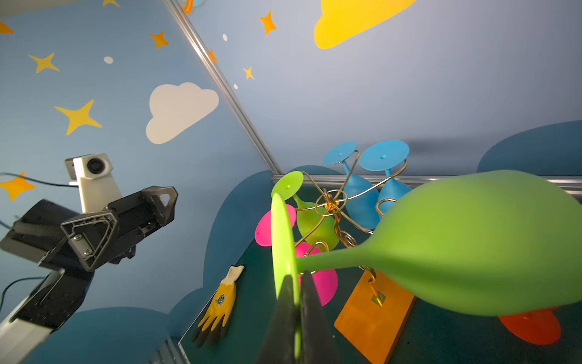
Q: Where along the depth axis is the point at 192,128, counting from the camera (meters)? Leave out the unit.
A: 0.826
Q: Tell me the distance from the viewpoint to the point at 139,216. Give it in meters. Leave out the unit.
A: 0.318
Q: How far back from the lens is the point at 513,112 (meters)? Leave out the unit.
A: 0.411
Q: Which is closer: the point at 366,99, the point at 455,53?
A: point at 455,53
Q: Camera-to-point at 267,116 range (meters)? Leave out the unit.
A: 0.872
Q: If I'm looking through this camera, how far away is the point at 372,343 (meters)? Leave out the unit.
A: 0.426
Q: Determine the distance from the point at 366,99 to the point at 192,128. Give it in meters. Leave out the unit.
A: 0.663
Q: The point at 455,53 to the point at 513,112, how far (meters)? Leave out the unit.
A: 0.163
